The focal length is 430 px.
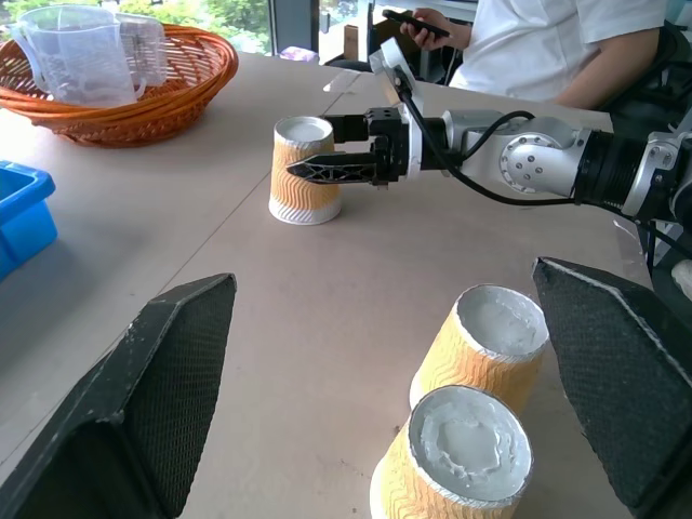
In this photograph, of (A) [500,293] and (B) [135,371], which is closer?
(B) [135,371]

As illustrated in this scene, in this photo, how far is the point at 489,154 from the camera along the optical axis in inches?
13.60

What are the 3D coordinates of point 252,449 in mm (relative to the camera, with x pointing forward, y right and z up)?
(252, -56, -112)

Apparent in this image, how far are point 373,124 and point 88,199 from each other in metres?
0.30

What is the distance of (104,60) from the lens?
42.1 cm

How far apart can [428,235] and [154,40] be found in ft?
1.27

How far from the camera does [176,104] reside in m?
0.44

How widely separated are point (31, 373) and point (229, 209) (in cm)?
20.9

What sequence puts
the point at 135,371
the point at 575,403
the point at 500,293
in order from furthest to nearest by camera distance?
the point at 500,293 > the point at 575,403 > the point at 135,371

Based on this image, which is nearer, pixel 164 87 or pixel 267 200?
pixel 267 200

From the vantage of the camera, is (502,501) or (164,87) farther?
(164,87)

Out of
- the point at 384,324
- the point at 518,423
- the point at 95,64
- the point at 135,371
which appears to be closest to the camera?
the point at 135,371

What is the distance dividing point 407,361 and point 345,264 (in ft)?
0.34

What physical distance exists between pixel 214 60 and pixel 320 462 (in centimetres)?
48.3

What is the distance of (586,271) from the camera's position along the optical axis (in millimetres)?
85

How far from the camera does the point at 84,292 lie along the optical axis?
33.8 cm

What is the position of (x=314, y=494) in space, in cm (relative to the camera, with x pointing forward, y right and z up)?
(23.5, -1.8, -12.9)

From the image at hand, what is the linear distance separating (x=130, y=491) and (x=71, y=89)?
484mm

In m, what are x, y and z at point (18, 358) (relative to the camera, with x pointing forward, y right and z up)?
(0.292, -0.228, -0.067)

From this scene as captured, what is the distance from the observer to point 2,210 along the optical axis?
308 mm

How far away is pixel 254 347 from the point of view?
305 mm

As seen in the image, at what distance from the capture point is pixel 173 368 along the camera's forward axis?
0.226ft

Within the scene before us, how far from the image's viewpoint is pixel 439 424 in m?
0.18
